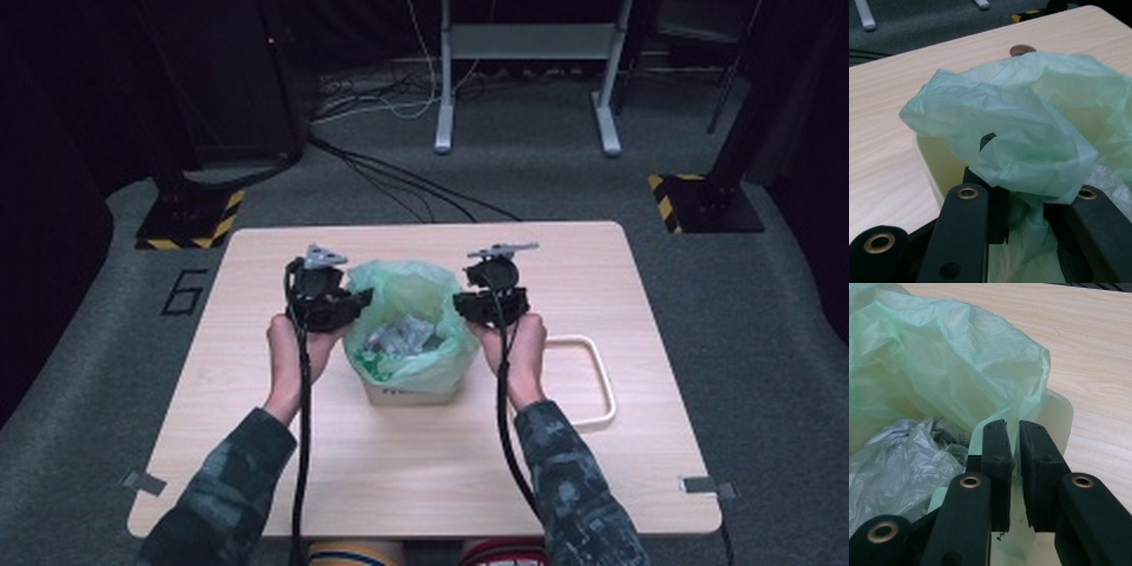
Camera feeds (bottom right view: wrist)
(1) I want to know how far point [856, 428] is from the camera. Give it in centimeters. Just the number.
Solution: 19.7
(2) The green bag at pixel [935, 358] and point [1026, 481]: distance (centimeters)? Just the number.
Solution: 10.8
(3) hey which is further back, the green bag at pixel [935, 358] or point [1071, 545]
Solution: green bag at pixel [935, 358]
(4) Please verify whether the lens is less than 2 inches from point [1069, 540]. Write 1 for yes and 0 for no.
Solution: 0
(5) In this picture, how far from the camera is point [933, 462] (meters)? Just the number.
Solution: 0.147
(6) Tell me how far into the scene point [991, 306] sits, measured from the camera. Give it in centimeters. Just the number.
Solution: 39.2
